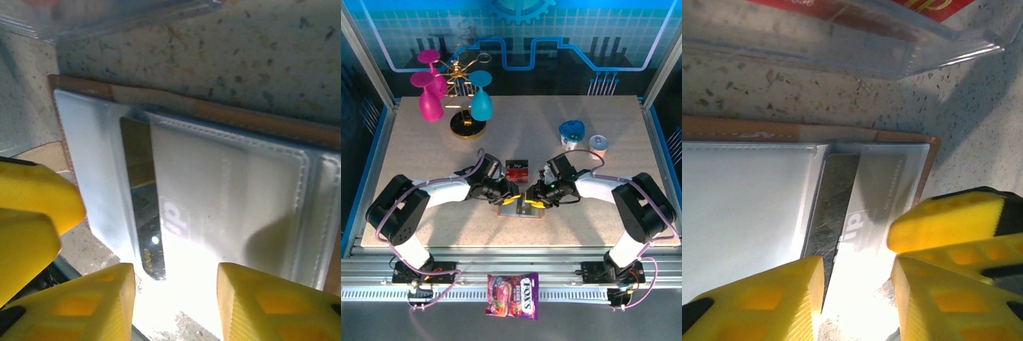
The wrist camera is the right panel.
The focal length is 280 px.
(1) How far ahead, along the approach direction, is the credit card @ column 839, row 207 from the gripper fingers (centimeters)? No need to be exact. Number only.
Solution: 4
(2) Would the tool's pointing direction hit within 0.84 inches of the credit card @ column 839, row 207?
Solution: Yes.
